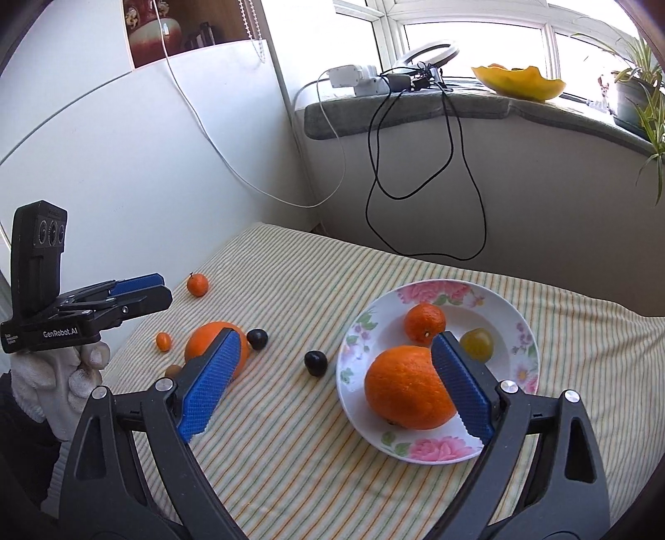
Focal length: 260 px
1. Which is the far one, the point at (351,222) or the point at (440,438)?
point at (351,222)
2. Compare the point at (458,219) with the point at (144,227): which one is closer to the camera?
point at (144,227)
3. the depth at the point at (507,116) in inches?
11
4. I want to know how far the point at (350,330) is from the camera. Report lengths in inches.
9
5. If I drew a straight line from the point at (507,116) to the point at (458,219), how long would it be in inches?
9
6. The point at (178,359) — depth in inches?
11
